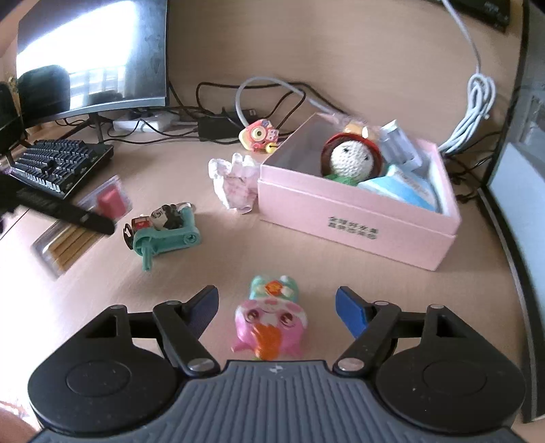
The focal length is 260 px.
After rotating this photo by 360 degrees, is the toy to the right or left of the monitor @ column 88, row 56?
right
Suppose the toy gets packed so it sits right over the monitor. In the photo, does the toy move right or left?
left
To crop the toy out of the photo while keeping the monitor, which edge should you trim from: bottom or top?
bottom
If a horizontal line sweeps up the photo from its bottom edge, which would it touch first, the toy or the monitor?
the toy
